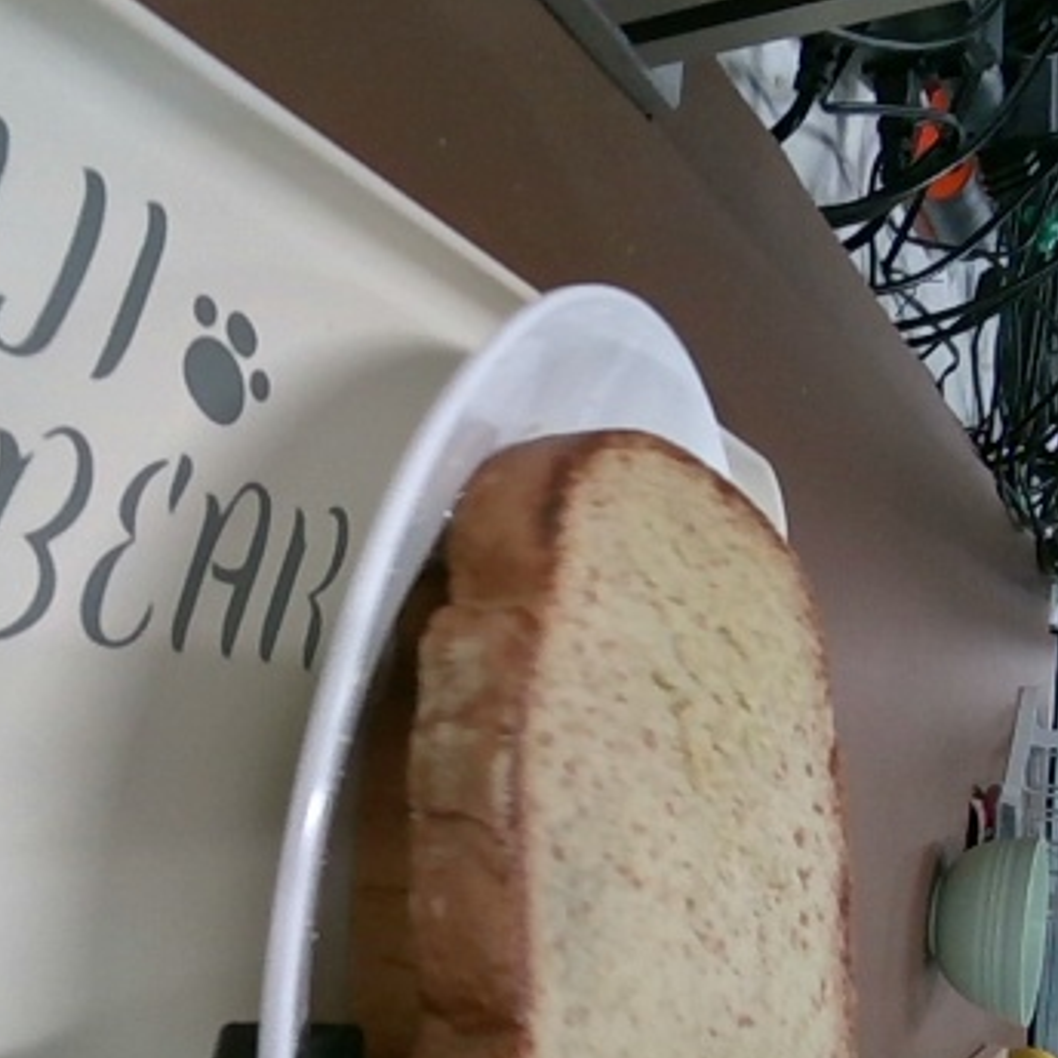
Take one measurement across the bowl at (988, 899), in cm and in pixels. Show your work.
True size ≈ 10.2 cm
Edge pixels: (983, 1008), (993, 845)
Apparent size = √((993 - 983)² + (1008 - 845)²) = 163 px
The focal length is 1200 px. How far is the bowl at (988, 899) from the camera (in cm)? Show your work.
Depth = focal length · true size / apparent size = 1200 · 10.2 / 163 = 75.1 cm
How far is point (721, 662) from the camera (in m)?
0.198
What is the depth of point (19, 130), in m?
0.156
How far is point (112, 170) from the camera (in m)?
0.170
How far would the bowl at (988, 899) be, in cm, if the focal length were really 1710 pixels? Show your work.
Depth = focal length · true size / apparent size = 1710 · 10.2 / 163 = 107.0 cm
